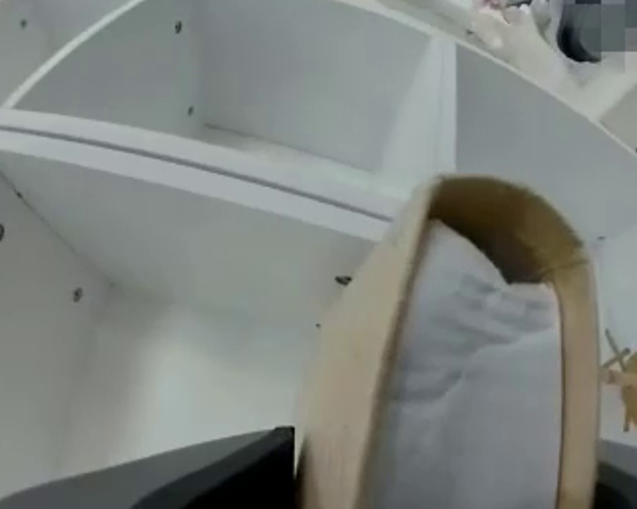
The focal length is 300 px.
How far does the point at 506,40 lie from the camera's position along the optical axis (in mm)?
746

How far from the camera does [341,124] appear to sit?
16.51 inches

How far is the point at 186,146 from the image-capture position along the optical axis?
159 millimetres

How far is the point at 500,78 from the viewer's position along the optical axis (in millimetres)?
298

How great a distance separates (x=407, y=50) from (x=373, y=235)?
0.919 ft

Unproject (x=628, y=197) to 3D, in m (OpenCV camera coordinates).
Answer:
(0.518, -0.121, 0.344)

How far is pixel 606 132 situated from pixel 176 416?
654 mm

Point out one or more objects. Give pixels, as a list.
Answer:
- book (448,484)

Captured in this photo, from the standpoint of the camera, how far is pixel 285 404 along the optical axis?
319 mm

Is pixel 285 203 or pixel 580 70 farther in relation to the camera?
pixel 580 70

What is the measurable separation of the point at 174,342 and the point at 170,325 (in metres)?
0.02

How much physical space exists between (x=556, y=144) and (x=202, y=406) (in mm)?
573

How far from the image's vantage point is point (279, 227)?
0.517ft

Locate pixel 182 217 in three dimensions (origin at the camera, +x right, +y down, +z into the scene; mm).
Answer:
(-77, -21, 172)

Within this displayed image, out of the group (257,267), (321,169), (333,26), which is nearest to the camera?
(257,267)

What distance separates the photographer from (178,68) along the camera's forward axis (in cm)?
36.3

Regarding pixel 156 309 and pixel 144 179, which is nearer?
pixel 144 179

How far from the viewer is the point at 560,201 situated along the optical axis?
0.42 meters
